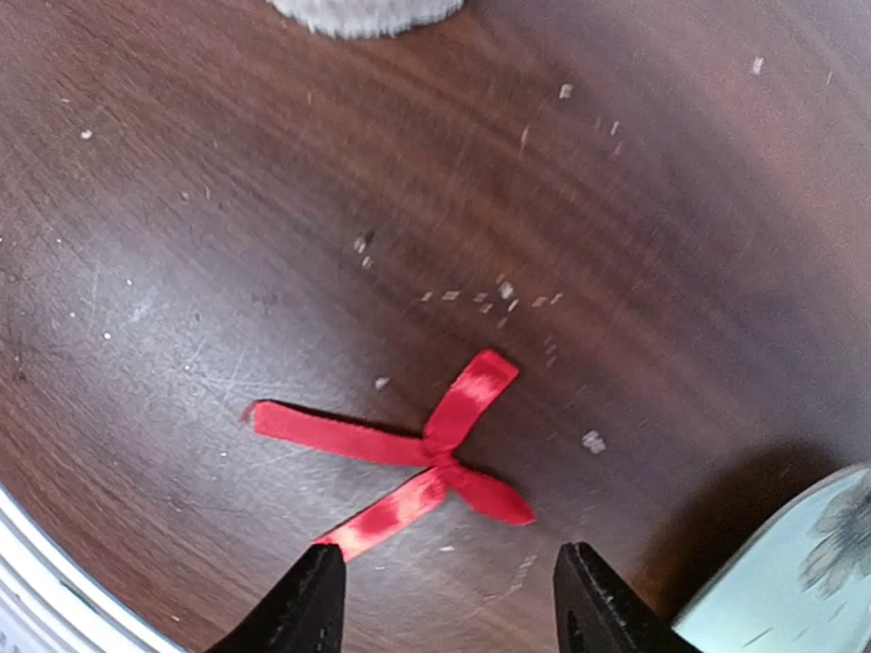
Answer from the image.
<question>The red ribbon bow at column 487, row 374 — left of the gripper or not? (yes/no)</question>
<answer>no</answer>
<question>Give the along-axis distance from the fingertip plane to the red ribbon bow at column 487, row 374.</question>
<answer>0.07 meters</answer>
